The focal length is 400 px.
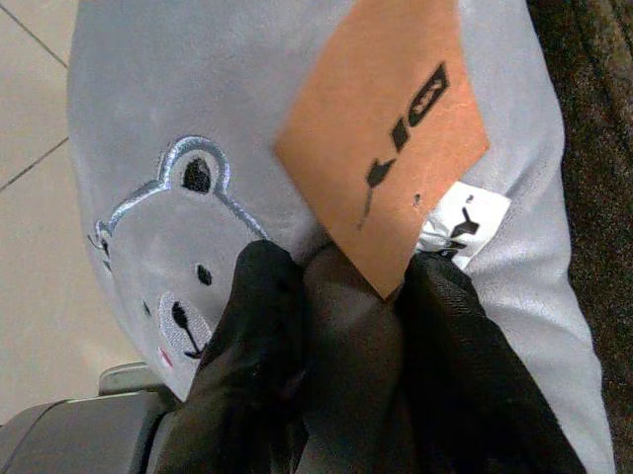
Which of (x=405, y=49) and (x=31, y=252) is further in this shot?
(x=31, y=252)

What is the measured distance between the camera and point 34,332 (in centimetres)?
40.7

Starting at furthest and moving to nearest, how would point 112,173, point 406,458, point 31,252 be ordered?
point 31,252
point 112,173
point 406,458

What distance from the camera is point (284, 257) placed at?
0.087 meters

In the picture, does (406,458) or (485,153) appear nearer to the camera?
(406,458)

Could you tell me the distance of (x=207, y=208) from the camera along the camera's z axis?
0.333 feet

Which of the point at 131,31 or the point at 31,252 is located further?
the point at 31,252

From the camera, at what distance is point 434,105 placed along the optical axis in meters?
0.079

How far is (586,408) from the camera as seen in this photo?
10.2cm

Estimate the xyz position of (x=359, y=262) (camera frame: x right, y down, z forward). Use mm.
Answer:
(8, 6, 82)

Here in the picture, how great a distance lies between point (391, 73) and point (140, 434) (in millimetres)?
161

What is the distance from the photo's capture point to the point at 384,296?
8.4cm

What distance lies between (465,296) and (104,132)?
11.5cm

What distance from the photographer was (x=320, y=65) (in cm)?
7.9

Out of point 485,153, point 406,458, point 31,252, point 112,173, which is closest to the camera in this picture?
point 406,458

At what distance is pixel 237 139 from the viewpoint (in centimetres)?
9.3

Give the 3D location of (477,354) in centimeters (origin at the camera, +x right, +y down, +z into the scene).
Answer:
(2.4, 1.8, 6.2)

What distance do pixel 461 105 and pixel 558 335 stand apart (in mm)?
66

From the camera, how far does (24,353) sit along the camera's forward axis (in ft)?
1.316

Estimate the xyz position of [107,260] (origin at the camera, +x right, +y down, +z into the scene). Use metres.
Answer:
(-0.073, 0.009, 0.140)

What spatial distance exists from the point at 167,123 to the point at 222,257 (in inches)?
1.48

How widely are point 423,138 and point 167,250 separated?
0.076m
